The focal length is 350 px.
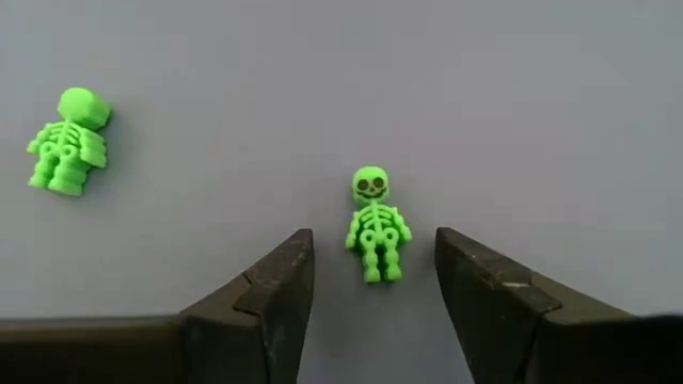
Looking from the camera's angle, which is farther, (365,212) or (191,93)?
(191,93)

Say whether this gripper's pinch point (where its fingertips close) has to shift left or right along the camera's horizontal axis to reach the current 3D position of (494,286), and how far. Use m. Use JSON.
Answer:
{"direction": "right", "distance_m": 0.021}

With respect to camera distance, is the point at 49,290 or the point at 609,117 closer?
the point at 49,290

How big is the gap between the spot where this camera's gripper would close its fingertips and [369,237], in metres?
0.006

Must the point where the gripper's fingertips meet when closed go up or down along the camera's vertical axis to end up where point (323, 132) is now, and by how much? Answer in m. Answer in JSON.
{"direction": "up", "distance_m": 0.039}

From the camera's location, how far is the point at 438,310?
0.355ft

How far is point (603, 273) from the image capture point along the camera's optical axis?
112 mm

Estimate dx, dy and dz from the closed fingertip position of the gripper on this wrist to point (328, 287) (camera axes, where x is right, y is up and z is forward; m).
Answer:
(-0.014, -0.012, 0.000)

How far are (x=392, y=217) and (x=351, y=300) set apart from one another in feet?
0.095

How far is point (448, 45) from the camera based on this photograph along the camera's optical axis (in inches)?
5.33

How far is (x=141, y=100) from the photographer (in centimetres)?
12.5

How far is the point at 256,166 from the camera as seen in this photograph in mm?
119

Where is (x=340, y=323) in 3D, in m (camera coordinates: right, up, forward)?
(0.000, -0.041, 0.106)

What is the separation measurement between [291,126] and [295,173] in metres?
0.018

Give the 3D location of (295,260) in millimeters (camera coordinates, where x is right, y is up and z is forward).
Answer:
(-10, -16, 81)

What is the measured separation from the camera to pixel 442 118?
126 mm

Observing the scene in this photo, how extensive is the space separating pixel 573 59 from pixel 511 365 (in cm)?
12.5

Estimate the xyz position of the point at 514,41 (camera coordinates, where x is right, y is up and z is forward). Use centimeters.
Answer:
(7.0, 5.9, 13.7)

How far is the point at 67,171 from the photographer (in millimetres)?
107

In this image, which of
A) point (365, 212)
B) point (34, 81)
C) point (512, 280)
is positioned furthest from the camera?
point (34, 81)

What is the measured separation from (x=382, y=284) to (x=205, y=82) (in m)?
0.096

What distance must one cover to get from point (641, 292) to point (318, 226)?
0.351ft

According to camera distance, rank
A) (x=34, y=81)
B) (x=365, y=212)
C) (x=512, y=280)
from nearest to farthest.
(x=512, y=280) < (x=365, y=212) < (x=34, y=81)

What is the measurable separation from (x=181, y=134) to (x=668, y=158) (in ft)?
0.574

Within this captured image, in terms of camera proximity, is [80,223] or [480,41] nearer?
[80,223]

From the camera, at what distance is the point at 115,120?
12.3 centimetres

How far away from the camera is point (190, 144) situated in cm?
12.1
